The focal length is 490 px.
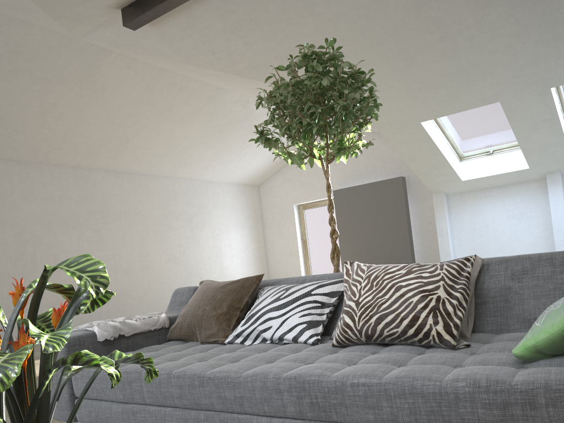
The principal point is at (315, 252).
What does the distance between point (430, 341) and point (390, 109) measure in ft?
17.6

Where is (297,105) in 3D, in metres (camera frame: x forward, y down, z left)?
(2.81, -0.84, 0.10)

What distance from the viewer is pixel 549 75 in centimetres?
564

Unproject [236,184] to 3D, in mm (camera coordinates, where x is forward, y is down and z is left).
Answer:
(11389, -1580, 1860)

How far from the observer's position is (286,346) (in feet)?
6.75

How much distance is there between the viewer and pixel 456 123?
7.32m

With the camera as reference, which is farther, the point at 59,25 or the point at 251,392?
the point at 59,25

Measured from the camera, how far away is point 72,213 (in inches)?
313

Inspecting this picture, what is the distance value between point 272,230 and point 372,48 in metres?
6.87

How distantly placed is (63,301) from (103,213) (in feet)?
5.42

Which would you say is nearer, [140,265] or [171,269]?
[140,265]

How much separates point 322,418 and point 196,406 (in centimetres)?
55

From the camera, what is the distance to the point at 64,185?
7893mm

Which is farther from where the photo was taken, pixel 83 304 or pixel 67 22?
pixel 67 22

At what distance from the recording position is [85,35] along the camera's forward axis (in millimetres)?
5699

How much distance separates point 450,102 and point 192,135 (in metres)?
4.63

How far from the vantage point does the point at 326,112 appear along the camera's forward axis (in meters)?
2.59

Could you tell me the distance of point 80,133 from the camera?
735 cm

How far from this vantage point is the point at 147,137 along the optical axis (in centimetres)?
819

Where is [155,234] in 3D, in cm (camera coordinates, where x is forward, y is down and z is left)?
(929, -34, 306)

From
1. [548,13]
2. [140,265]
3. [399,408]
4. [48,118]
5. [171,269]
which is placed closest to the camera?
[399,408]

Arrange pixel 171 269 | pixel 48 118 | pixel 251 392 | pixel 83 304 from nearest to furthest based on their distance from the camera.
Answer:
1. pixel 83 304
2. pixel 251 392
3. pixel 48 118
4. pixel 171 269

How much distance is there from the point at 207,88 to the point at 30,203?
3205 millimetres
